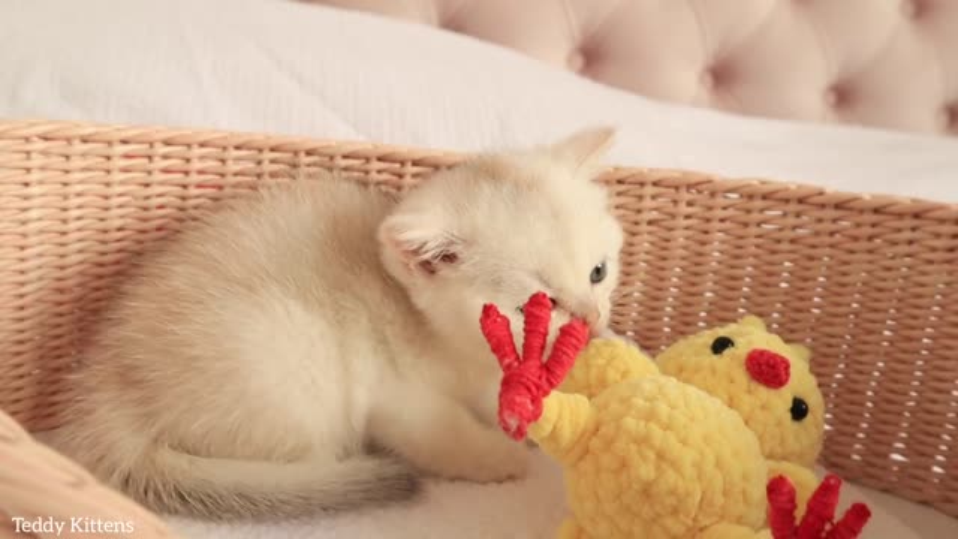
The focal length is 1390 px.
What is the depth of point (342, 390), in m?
0.476
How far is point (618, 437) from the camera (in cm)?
40.7
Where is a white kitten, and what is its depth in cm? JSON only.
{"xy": [337, 337], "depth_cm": 47.6}
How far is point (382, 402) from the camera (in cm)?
48.3
